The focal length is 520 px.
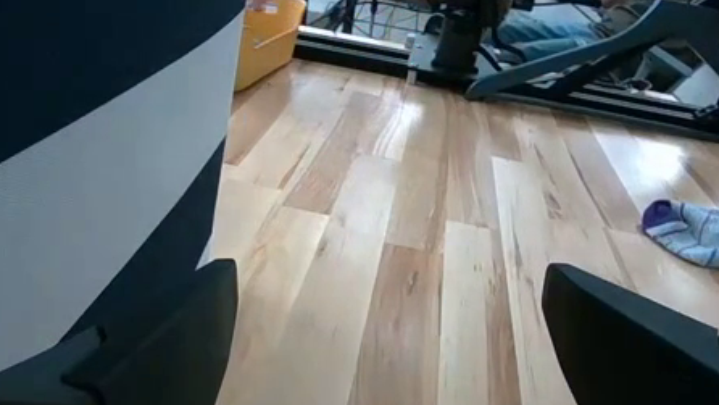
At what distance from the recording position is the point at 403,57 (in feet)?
2.692

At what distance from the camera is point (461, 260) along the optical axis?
15.23 inches

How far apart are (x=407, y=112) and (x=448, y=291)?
34.9 centimetres

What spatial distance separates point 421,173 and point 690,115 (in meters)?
0.519

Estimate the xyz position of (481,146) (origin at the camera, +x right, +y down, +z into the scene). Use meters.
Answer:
(0.137, -0.064, 0.594)

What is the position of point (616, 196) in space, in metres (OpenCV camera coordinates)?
(0.260, -0.006, 0.532)

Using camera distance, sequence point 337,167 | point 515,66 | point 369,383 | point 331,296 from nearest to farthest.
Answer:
point 369,383, point 331,296, point 337,167, point 515,66

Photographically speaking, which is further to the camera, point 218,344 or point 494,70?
point 494,70

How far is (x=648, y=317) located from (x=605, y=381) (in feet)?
0.046

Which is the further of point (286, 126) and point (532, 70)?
point (532, 70)

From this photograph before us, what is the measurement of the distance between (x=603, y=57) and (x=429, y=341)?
59.3cm

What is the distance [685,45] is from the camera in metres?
0.757

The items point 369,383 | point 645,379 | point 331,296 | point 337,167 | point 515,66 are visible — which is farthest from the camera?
point 515,66

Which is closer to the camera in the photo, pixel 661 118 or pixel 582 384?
pixel 582 384

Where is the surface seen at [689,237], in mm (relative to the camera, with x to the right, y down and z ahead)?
(285, 31, 455)

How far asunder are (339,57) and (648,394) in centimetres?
76.1

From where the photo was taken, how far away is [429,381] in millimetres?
282

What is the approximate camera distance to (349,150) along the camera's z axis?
20.66 inches

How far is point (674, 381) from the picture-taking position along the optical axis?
72mm

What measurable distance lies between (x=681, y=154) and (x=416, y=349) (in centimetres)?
56.2

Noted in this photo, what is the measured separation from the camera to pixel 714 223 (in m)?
0.462

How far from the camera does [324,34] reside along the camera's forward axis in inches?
33.88

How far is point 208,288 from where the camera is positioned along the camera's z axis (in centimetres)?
8.8
